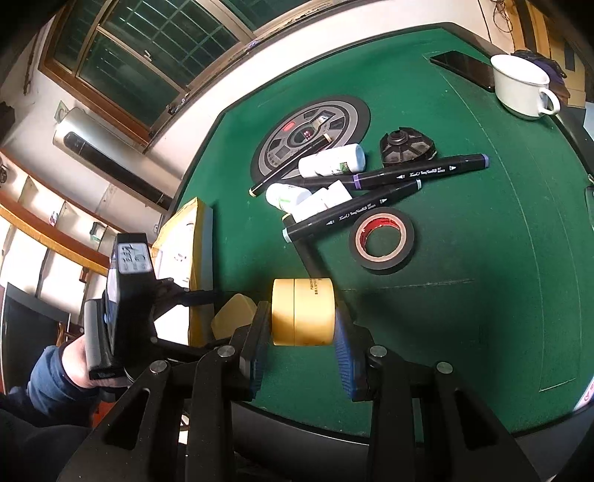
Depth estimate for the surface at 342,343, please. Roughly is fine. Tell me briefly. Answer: Somewhere near 88 millimetres.
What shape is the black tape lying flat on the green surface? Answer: A round ring
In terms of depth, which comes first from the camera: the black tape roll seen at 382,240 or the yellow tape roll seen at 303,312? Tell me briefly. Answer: The yellow tape roll is in front.
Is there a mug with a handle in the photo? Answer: Yes, there is a white mug with a handle.
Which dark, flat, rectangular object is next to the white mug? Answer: A black phone is next to the white mug.
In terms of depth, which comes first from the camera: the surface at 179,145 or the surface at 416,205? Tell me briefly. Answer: The surface at 416,205 is nearer the lens.
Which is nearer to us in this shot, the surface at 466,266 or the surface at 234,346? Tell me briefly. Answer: The closer one is the surface at 234,346.
